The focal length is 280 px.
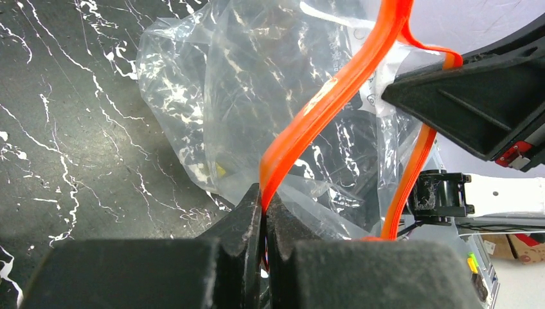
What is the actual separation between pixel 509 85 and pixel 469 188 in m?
0.30

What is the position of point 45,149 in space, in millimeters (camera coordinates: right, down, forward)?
(-208, -8, 256)

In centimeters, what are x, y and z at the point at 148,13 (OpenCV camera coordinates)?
(-14.4, -17.3, 33.2)

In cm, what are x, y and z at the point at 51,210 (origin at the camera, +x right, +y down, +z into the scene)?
(-19.8, 4.9, 25.2)

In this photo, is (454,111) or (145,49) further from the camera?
(145,49)

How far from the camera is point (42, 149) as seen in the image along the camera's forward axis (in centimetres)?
25.5

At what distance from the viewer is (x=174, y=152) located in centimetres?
32.6

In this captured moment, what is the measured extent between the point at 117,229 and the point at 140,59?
0.19 metres

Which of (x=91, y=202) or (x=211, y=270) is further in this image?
(x=91, y=202)

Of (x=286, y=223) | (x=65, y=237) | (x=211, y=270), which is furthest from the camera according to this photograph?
(x=65, y=237)

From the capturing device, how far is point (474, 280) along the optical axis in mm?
703

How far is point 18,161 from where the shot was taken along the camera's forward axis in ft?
0.80

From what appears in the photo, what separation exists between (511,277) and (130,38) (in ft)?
9.95

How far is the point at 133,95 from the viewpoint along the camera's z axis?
30.8 centimetres

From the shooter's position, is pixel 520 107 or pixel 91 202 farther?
pixel 91 202

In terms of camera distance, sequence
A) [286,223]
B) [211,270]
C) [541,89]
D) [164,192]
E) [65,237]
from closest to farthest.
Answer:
[211,270], [286,223], [541,89], [65,237], [164,192]

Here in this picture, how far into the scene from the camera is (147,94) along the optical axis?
0.32 meters

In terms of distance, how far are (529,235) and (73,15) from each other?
964 millimetres

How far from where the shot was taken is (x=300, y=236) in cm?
8.1

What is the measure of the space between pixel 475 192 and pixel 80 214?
505 mm

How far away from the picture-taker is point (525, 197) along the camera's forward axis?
1.242 ft

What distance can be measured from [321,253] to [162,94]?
0.33 m

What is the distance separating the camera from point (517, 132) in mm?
165

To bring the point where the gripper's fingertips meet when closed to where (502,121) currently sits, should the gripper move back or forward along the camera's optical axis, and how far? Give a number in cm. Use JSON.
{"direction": "forward", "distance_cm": 2.3}

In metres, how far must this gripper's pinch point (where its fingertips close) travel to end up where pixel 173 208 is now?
0.20

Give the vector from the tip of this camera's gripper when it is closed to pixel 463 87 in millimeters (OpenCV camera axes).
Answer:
(127, -63, 26)

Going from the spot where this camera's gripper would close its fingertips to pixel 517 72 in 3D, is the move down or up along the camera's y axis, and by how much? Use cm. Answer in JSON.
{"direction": "up", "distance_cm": 6.8}
